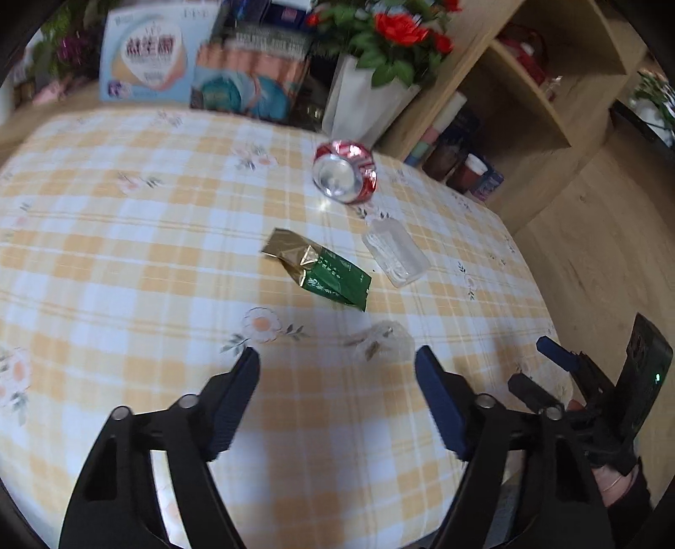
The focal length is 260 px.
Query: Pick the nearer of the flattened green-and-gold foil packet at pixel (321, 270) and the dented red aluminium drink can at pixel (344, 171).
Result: The flattened green-and-gold foil packet
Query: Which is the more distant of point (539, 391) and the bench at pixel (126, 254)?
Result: The bench at pixel (126, 254)
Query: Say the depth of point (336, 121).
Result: About 44.9 cm
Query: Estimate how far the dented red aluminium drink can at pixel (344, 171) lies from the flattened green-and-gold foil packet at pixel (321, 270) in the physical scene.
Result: About 13.6 cm
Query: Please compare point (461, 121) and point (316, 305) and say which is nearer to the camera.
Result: Point (316, 305)
